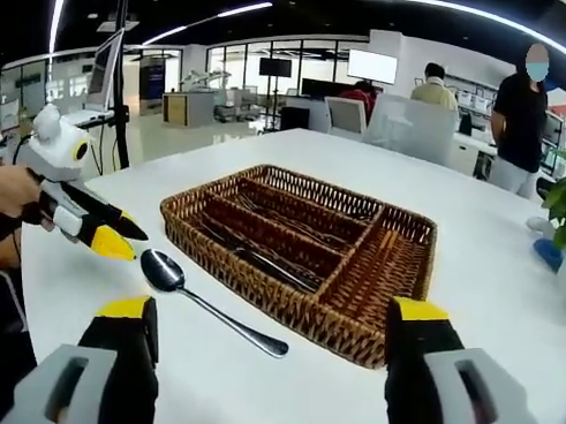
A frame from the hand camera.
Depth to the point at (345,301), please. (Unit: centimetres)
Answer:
26.0 centimetres
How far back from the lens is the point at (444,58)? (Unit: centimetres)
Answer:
307.9 centimetres
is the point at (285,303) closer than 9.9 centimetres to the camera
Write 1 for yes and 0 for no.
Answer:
0
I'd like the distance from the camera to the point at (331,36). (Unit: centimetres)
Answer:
427.7 centimetres
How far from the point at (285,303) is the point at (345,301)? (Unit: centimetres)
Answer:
8.0 centimetres
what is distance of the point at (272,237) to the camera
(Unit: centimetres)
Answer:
32.1 centimetres
